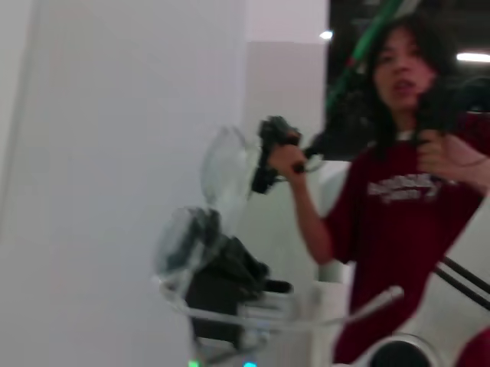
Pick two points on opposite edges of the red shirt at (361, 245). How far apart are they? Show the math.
Physical size ≈ 26.4 cm
Edge pixels: (326, 224), (425, 284)
Size in pixels = sqrt((425 - 326)^2 + (284 - 224)^2) = 116 px
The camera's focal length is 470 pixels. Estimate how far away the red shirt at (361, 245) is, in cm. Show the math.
Distance = focal length * physical size / size in pixels = 470 * 26.4 / 116 = 107.0 cm
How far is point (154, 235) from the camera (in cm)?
74.1
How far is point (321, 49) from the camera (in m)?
1.775
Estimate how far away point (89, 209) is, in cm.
74.1
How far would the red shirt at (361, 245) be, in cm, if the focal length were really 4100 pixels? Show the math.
Distance = focal length * physical size / size in pixels = 4100 * 26.4 / 116 = 933.1 cm
